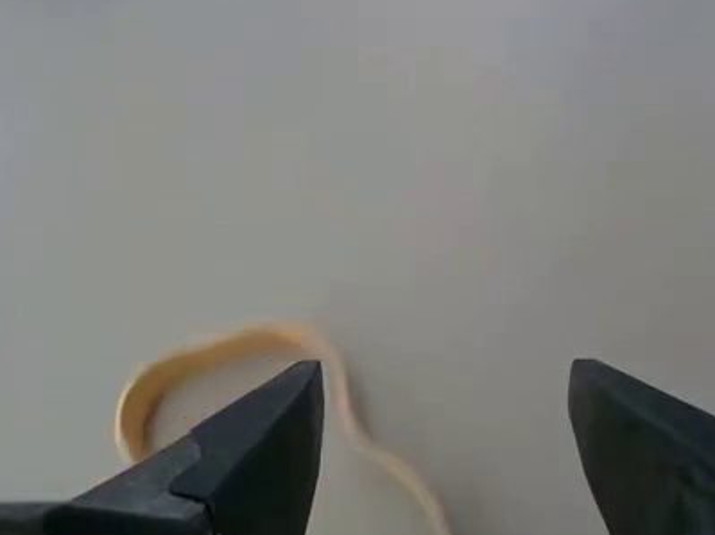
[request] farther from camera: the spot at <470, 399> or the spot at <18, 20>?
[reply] the spot at <18, 20>
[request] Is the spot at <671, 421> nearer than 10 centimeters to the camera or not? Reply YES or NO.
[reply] YES
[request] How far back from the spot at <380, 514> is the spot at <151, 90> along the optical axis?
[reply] Estimated 10.6 centimeters.
